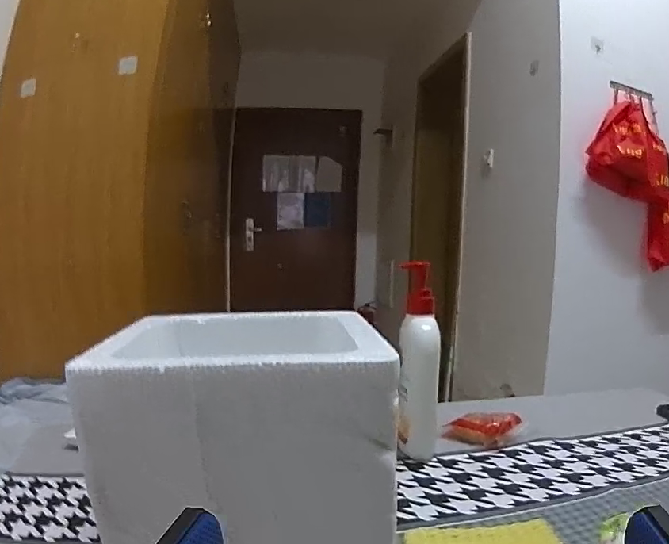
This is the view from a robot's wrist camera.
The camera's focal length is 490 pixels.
1. Of point (430, 422) and point (643, 178), which one is farther from the camera?
point (643, 178)
2. How far is point (269, 139) from where the picture was taken?
13 ft
3. What's the camera depth reading for point (584, 247)?
5 ft
4. Less than 20 ft between the lens and point (249, 46)? Return a boolean.
true
5. I need the actual distance from point (269, 139) to point (430, 422), not the on-screen one.
12 ft
6. So how far away from us is point (366, 77) in this picture?
13 ft
